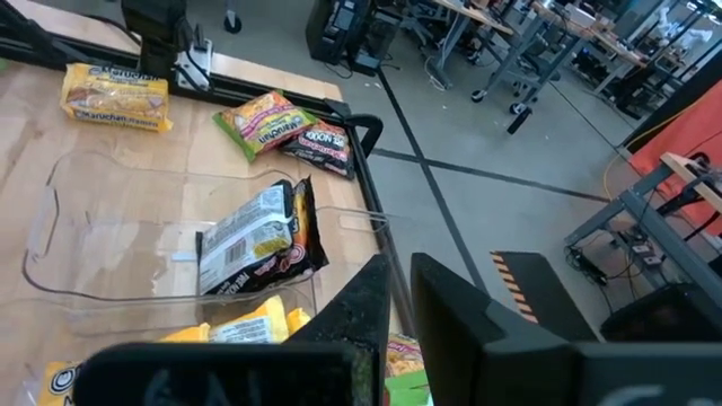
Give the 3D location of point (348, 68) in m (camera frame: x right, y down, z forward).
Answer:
(-0.118, -1.096, 2.907)

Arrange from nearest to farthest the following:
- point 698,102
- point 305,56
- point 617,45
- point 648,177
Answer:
point 648,177 < point 305,56 < point 698,102 < point 617,45

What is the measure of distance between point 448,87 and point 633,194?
6.179 feet

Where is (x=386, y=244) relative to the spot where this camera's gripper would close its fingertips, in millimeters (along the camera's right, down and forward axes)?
(28, 45, 495)

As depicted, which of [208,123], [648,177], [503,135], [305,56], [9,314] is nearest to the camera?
[9,314]

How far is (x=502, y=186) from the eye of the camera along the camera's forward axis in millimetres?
2695

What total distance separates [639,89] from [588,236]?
4175 mm

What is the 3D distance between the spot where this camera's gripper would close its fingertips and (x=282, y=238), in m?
0.300

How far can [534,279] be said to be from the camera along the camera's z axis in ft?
7.025

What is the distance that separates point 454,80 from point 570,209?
168.2 cm

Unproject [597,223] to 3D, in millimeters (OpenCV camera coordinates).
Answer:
(1567, 122, 2421)

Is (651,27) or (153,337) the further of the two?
(651,27)

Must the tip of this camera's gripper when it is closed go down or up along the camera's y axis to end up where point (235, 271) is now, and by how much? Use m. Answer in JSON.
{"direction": "down", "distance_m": 0.052}

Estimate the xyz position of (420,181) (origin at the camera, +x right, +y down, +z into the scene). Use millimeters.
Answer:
(360, -154, 2296)

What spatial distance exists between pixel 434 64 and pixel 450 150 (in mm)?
1289

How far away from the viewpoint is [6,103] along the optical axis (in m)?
0.491

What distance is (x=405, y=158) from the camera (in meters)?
2.396

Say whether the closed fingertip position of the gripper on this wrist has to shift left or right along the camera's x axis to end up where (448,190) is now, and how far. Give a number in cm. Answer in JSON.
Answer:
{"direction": "right", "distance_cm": 54.2}

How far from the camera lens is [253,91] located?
2.388ft

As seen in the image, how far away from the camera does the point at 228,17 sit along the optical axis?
2.538 metres

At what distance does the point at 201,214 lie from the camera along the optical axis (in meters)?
0.507

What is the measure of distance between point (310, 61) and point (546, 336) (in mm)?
2920

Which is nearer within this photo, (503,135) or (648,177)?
(648,177)

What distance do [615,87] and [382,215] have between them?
21.024 ft

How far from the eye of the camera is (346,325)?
0.063 meters

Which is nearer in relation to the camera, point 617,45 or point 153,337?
point 153,337

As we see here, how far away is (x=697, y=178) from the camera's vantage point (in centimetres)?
191.2
